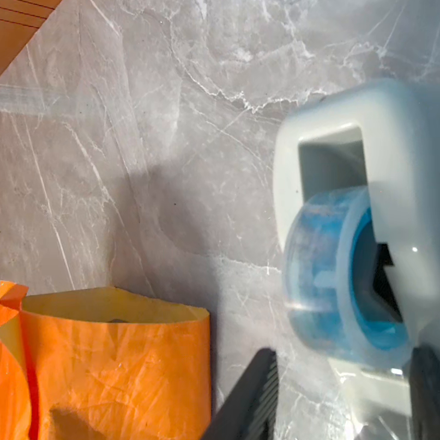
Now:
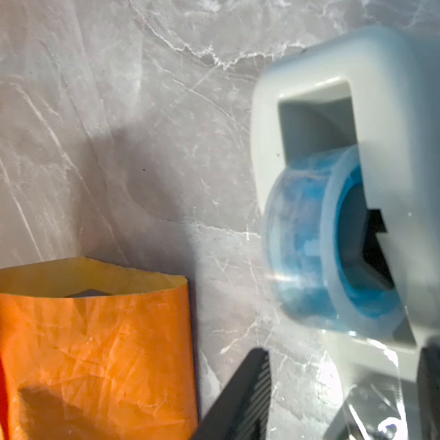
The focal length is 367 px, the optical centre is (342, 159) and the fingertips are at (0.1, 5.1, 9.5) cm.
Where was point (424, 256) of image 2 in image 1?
[428, 287]
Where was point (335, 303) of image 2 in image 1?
[348, 333]
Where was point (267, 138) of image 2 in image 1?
[288, 176]
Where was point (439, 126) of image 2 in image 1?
out of view
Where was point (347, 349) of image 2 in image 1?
[359, 383]
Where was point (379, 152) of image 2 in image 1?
[387, 191]
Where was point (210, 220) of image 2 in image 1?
[233, 254]
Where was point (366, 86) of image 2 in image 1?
[376, 131]
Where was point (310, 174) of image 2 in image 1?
[329, 209]
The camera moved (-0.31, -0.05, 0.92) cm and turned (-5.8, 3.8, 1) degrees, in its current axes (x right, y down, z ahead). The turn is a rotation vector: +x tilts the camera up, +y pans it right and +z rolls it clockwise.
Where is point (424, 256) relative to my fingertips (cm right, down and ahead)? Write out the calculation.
Same point in image 1: (428, 287)
Lens distortion: small
Corrected for the turn = (428, 287) rotated by (5.8, -3.8, -1) degrees = (402, 244)
Shift in x = 402 − 424 = -22 px
Pixels from centre = 402 − 342 = 60 px
Depth = (focal length × move right − pixels from centre × move ahead) / shift = (367 × (-0.31) − 60 × 0.92) / (-22) = (-113.77 − 55.2) / (-22) = -168.97 / (-22) = 7.7 cm
Right of the camera = (x − centre x) × depth / focal length = (424 − 342) × 7.7 / 367 = 1.7 cm
Down from the camera = (y − centre y) × depth / focal length = (256 − 159) × 7.7 / 367 = 2.0 cm
Offset = (right, down, depth) − fingertips = (1.7, 2.0, 7.7) − (0.1, 5.1, 9.5) = (1.6, -3.1, -1.8) cm
Would the fingertips close on that exact spot? no
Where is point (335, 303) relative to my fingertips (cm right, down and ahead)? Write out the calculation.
Same point in image 1: (348, 333)
Lens distortion: small, but non-square pixels can throw off triangulation
Estimated depth ≈ 7.8 cm
Right of the camera ≈ -0.2 cm
Down from the camera ≈ 2.8 cm
Offset = (right, down, depth) − fingertips = (-0.2, 2.8, 7.8) − (0.1, 5.1, 9.5) = (-0.3, -2.3, -1.7) cm
Would the fingertips close on that exact spot? no
